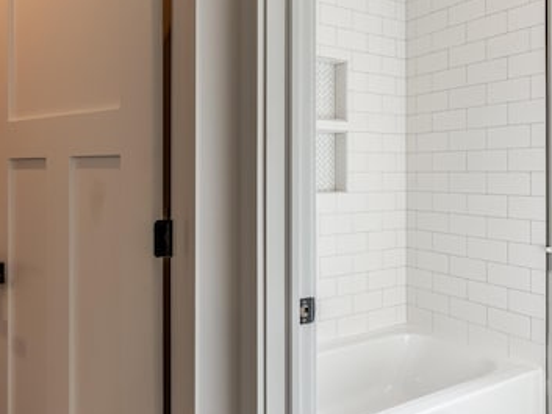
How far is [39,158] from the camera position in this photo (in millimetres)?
1493

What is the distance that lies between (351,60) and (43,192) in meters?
1.93

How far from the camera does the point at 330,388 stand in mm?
2854

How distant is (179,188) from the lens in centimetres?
113

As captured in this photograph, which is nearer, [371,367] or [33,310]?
[33,310]

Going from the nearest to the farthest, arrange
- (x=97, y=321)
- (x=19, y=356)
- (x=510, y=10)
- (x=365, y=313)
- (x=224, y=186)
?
(x=224, y=186) < (x=97, y=321) < (x=19, y=356) < (x=510, y=10) < (x=365, y=313)

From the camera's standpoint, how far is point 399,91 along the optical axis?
314 cm

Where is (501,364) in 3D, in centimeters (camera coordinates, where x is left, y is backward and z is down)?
(-107, -265, 74)

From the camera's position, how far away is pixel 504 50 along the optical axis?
2630 mm

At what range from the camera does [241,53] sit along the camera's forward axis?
3.57 ft

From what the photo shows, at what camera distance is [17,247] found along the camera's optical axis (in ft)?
5.21

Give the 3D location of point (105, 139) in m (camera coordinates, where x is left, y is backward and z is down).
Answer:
(0.41, -1.28, -0.16)

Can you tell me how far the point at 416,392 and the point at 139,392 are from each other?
6.91ft

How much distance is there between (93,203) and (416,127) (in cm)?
223

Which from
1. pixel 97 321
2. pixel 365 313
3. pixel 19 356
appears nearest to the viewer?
pixel 97 321

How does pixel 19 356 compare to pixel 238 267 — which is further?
pixel 19 356

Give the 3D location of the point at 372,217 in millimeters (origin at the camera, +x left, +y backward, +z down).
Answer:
(-544, -3074, 57)

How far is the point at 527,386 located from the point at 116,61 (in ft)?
7.43

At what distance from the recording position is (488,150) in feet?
8.99

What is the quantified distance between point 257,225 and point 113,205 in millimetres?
415

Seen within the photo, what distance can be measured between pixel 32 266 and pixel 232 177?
0.78 m

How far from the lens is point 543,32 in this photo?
2474 mm
